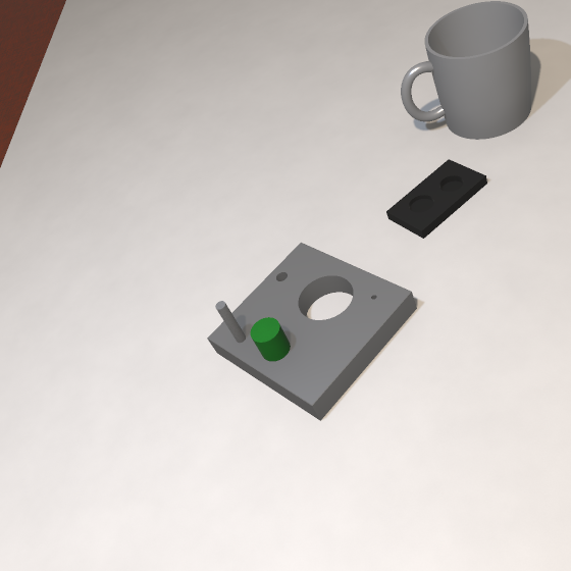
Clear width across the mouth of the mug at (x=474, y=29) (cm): 8.5
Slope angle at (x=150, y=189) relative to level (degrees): 0
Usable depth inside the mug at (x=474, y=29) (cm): 9.0
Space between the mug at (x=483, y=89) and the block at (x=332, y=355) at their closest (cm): 17.1
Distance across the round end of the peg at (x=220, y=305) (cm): 0.9
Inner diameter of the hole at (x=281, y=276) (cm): 1.1
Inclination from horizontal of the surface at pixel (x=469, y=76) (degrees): 89
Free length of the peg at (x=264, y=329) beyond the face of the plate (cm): 2.6
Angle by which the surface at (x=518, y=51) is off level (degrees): 89
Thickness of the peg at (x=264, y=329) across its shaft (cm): 2.4
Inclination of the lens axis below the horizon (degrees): 44
